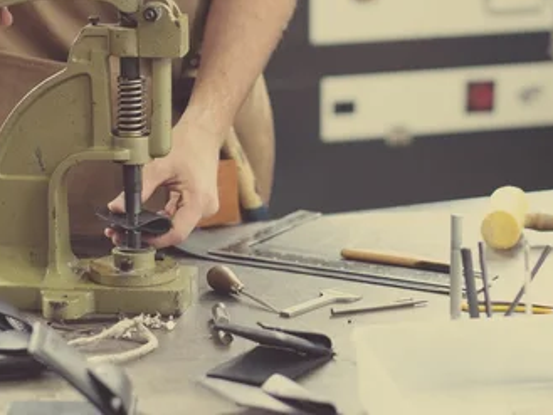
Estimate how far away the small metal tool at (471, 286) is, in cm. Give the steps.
Edges: (465, 247), (474, 318)
Real span across the line of sight: about 5.3 cm
Span in the image = sqrt((474 - 465)^2 + (318 - 247)^2) = 72 px
Focal length: about 2560 px
Distance = focal length * real span / span in the image = 2560 * 5.3 / 72 = 188.4 cm
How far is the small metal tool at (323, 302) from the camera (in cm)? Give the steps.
Edges: (278, 314), (358, 295)
Real span across the line of sight: about 6.2 cm
Span in the image = sqrt((358 - 278)^2 + (314 - 295)^2) = 82 px
Distance = focal length * real span / span in the image = 2560 * 6.2 / 82 = 193.6 cm
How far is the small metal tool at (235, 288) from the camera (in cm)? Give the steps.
Edges: (220, 264), (276, 313)
Real span across the line of sight: about 5.6 cm
Span in the image = sqrt((276 - 220)^2 + (313 - 264)^2) = 74 px
Distance = focal length * real span / span in the image = 2560 * 5.6 / 74 = 193.7 cm
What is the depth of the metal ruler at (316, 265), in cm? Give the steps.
Edges: (185, 249), (448, 288)
Real span across the line of sight: about 21.1 cm
Span in the image = sqrt((448 - 185)^2 + (288 - 249)^2) = 266 px
Distance = focal length * real span / span in the image = 2560 * 21.1 / 266 = 203.1 cm
